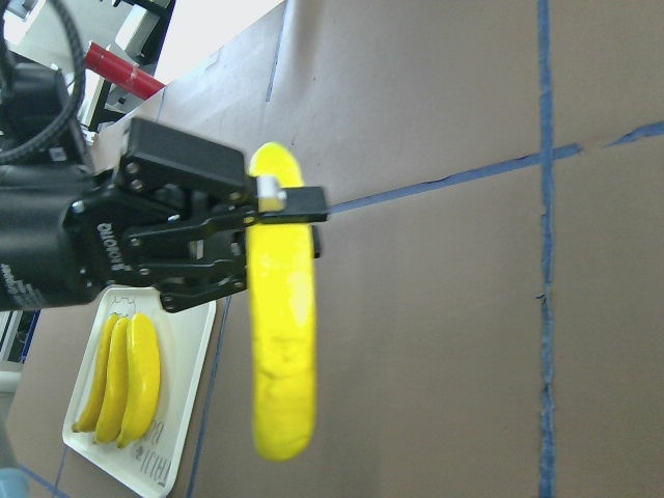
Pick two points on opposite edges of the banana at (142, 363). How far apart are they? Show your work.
Physical size: about 17.1 cm
Opposite edges: (135, 439), (147, 318)
Size in the image = sqrt((147 - 135)^2 + (439 - 318)^2) = 122 px
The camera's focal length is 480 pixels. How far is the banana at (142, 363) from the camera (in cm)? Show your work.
Distance = focal length * physical size / size in the image = 480 * 17.1 / 122 = 67.3 cm
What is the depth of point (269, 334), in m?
0.26
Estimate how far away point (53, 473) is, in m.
0.82
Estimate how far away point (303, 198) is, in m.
0.28
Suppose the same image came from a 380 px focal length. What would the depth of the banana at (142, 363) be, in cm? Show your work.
Distance = focal length * physical size / size in the image = 380 * 17.1 / 122 = 53.3 cm
